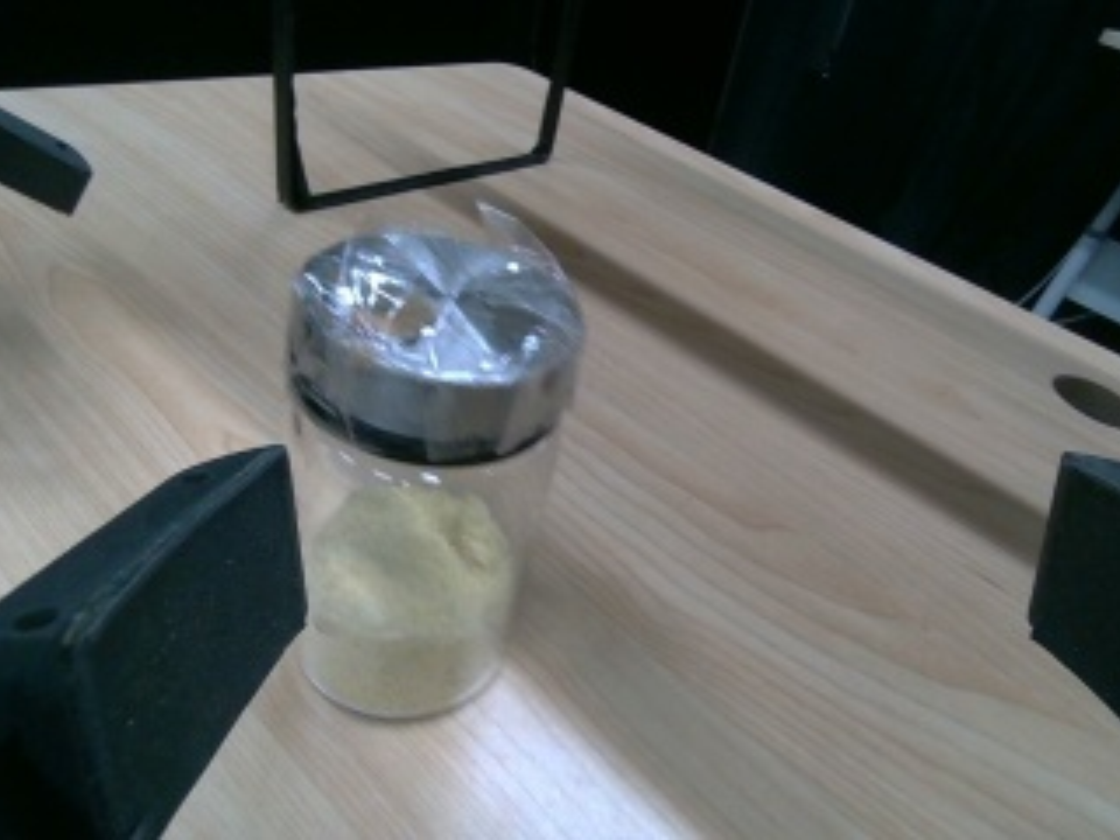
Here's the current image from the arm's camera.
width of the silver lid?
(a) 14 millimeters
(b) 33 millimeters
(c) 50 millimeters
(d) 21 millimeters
c
